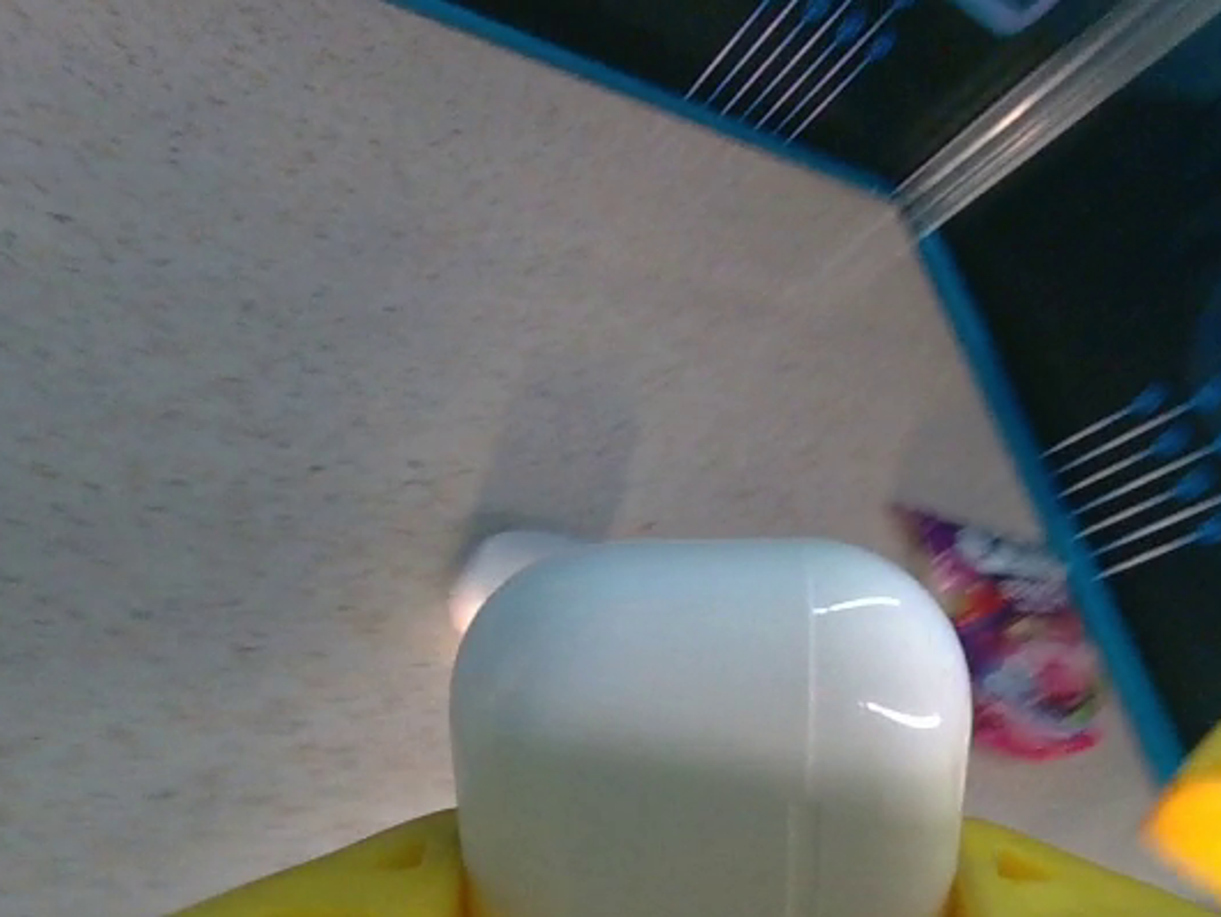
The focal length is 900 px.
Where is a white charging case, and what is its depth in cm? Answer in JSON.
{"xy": [710, 738], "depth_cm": 6.7}
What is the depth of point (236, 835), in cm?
24.7
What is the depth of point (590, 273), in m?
0.451
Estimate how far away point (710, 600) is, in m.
0.070
